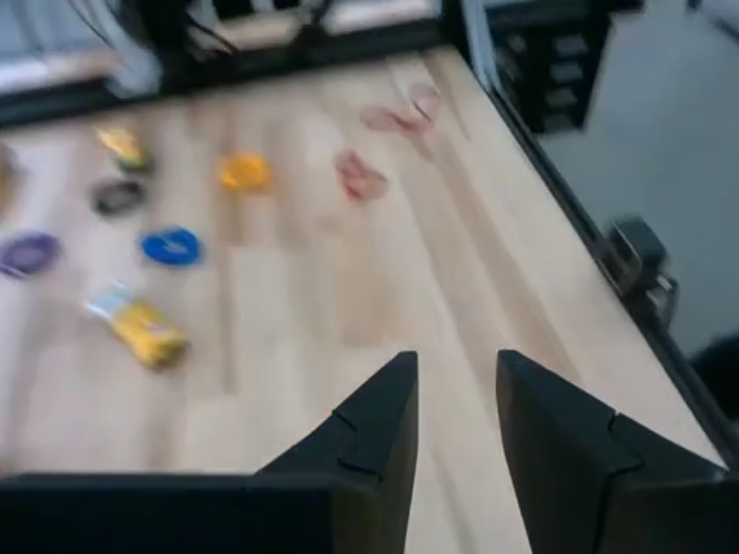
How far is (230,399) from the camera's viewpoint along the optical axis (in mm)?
391

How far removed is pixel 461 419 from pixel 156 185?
0.414 metres

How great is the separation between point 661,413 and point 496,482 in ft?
0.432

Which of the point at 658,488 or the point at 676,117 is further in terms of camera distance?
the point at 676,117

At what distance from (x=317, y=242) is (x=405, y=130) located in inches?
7.42

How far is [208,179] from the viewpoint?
0.559m

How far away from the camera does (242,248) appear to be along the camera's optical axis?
489 mm

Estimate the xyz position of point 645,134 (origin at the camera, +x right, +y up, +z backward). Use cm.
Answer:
(108.4, 56.0, -186.6)

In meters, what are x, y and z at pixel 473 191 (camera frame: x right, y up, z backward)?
(0.106, 0.087, -0.502)

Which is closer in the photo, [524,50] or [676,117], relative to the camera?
[524,50]

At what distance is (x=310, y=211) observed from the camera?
0.510m

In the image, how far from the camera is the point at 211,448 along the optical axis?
36.8 cm

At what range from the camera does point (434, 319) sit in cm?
41.4

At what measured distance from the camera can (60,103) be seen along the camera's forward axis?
25.91 inches

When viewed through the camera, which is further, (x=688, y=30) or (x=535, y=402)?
(x=688, y=30)

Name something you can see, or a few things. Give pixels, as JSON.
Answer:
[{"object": "small orange ring", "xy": [244, 173]}]

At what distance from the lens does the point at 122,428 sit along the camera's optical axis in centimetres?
38.7

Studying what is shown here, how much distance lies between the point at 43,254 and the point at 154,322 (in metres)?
0.176
